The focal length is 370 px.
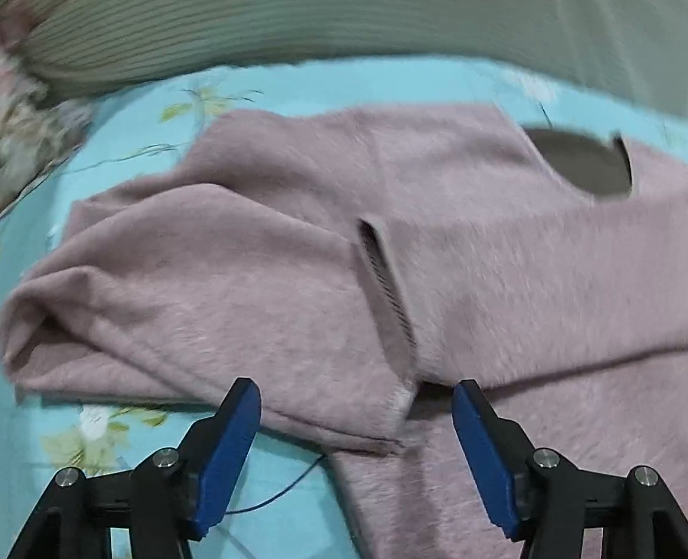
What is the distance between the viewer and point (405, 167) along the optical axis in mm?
245

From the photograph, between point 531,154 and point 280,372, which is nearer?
point 280,372

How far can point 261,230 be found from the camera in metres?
0.177

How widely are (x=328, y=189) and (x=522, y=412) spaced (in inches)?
6.16

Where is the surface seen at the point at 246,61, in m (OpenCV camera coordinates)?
(-0.118, -0.260, 0.374)

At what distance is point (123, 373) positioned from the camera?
15.5 centimetres

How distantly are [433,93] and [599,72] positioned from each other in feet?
0.970

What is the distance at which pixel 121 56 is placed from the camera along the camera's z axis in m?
0.344

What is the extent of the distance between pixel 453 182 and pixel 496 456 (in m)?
0.200

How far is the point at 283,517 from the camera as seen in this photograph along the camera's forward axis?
0.440 feet

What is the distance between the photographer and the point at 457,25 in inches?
13.62

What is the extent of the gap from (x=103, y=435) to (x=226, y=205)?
13.8 cm

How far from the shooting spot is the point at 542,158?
26.2cm

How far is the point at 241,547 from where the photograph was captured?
0.123 metres

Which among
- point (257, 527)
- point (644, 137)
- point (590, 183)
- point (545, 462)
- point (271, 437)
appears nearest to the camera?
point (545, 462)

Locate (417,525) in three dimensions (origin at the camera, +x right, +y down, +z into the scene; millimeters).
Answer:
(28, 95, 118)

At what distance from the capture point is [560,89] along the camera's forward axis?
0.359 m

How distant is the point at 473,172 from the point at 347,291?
0.475 ft

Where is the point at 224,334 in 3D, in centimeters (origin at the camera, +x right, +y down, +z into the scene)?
(-5.2, 2.4, 15.5)

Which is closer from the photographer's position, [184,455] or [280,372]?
[184,455]

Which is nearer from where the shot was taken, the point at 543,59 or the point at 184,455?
the point at 184,455

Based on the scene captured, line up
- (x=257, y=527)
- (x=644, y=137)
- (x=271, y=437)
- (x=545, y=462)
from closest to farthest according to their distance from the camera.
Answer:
(x=545, y=462)
(x=257, y=527)
(x=271, y=437)
(x=644, y=137)

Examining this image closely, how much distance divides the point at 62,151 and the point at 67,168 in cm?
5.2
